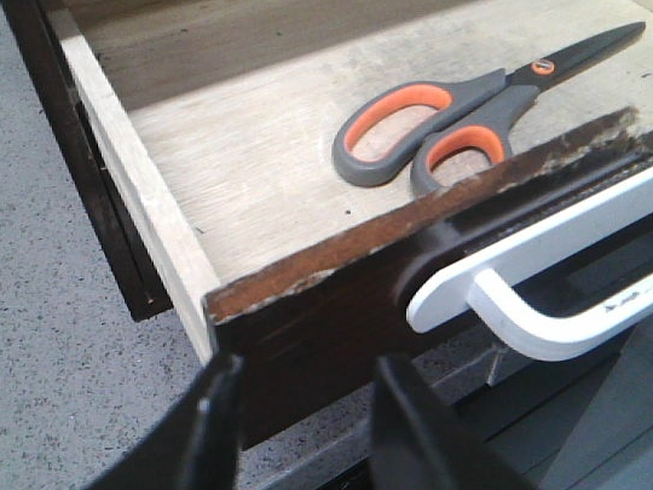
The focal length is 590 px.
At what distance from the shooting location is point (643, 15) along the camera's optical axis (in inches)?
13.75

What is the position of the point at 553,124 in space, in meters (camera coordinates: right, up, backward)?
(0.109, 0.059, -0.292)

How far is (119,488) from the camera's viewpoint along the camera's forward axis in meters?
0.069

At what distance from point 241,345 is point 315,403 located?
0.054 m

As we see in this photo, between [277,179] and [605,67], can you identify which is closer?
[277,179]

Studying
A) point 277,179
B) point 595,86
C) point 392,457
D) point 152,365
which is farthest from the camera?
point 152,365

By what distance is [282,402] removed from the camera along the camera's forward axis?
0.178 m

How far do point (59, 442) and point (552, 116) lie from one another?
297 mm

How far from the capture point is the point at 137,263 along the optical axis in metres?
0.323

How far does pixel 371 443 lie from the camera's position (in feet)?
0.367

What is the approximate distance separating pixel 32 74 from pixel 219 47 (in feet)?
0.377

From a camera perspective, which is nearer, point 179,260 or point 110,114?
point 179,260

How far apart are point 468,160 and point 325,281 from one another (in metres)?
0.156

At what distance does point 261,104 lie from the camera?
298 mm

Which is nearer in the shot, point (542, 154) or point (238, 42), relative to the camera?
point (542, 154)

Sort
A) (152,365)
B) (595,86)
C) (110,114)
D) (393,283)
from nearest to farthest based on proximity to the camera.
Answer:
(393,283) < (110,114) < (595,86) < (152,365)

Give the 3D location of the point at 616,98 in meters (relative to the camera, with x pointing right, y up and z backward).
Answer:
(0.146, 0.074, -0.305)

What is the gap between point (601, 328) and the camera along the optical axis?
164 millimetres

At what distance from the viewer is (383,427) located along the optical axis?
101 mm

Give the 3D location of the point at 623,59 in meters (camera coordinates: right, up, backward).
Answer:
(0.159, 0.100, -0.325)

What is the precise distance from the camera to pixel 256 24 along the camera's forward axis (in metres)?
0.338

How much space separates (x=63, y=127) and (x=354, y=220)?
131 mm
